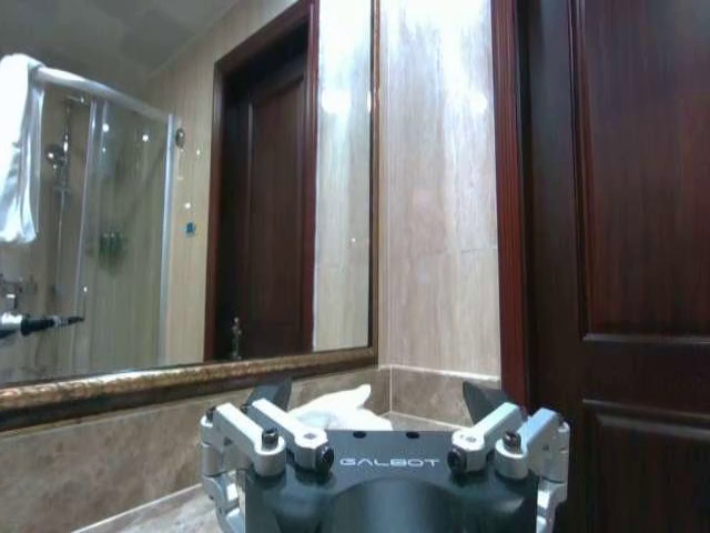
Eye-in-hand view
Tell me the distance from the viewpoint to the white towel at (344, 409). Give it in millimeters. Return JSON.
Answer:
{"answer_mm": 768}
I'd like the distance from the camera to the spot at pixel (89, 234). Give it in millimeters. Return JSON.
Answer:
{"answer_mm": 1815}
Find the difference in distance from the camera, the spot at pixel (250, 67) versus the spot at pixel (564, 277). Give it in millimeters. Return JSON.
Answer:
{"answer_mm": 772}
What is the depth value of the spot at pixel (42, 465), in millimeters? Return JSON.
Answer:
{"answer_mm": 487}
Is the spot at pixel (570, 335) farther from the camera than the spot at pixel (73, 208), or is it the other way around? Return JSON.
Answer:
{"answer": "spot at pixel (73, 208)"}
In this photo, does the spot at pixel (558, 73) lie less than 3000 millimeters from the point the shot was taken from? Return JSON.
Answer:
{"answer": true}
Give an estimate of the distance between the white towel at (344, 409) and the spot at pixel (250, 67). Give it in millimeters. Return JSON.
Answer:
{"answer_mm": 1503}
